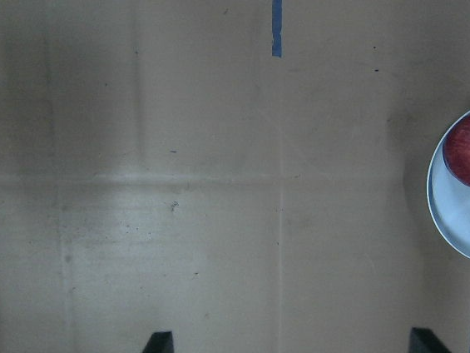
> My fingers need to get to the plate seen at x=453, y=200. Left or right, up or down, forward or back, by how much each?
right by 19.9 cm, then up by 3.1 cm, then forward by 27.3 cm
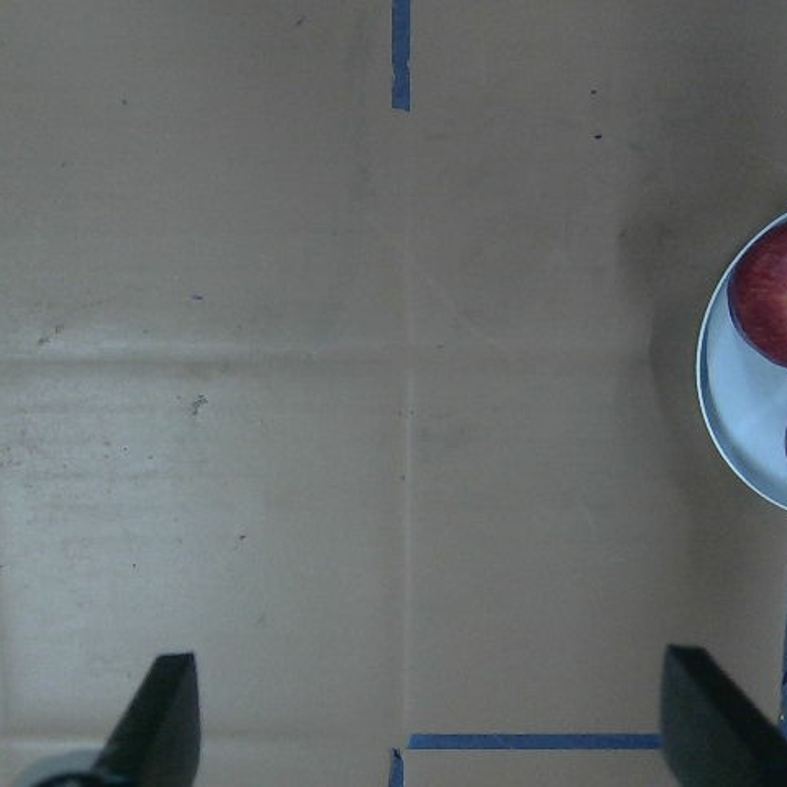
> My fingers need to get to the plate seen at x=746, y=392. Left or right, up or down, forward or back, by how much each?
right by 19.7 cm, then up by 3.2 cm, then forward by 27.2 cm
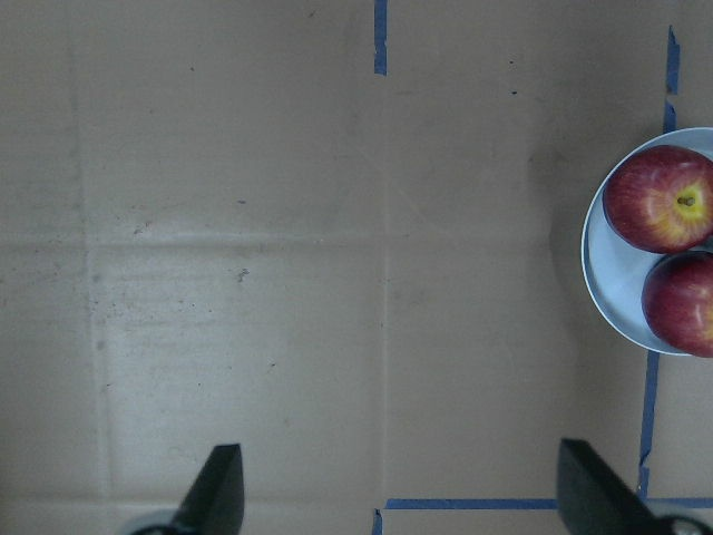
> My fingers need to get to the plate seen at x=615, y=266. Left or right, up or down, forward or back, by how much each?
right by 19.7 cm, then up by 3.2 cm, then forward by 27.2 cm
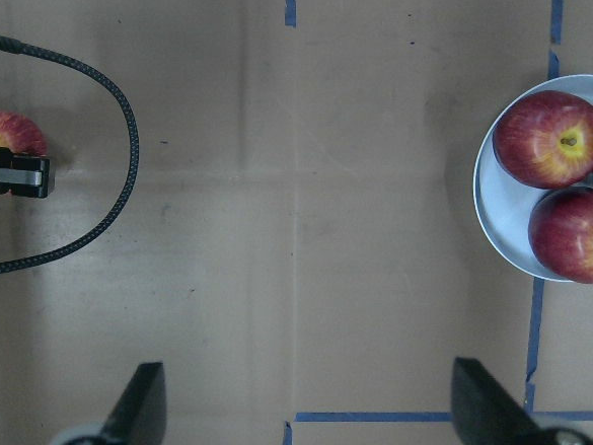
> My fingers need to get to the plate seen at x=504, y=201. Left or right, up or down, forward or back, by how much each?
right by 19.7 cm, then up by 3.2 cm, then forward by 27.3 cm
